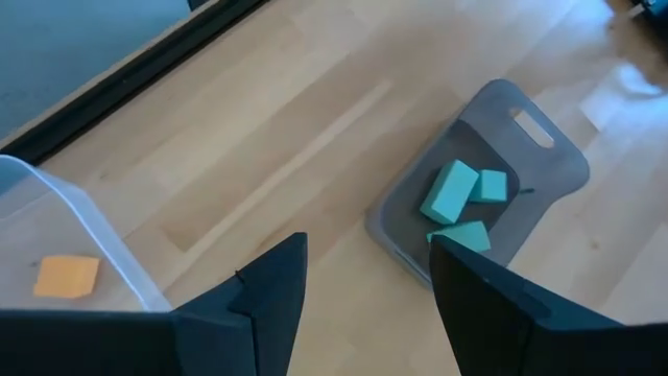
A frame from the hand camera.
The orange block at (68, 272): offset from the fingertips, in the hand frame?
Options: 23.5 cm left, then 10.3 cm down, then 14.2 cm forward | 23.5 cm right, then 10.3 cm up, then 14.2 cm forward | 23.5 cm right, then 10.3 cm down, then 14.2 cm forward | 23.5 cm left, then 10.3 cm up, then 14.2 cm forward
23.5 cm left, then 10.3 cm down, then 14.2 cm forward
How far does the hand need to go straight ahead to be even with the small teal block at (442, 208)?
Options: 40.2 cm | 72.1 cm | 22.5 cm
22.5 cm
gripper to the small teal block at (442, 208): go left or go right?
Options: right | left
right
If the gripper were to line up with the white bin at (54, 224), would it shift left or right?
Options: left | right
left
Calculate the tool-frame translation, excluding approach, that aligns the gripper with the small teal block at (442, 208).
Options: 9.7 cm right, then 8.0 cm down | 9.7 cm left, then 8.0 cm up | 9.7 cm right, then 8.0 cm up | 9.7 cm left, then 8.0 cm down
9.7 cm right, then 8.0 cm down
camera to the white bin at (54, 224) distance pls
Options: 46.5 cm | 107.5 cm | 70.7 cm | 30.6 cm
30.6 cm
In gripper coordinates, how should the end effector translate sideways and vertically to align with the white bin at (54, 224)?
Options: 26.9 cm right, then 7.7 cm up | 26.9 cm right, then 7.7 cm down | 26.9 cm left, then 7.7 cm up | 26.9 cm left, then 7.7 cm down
26.9 cm left, then 7.7 cm down
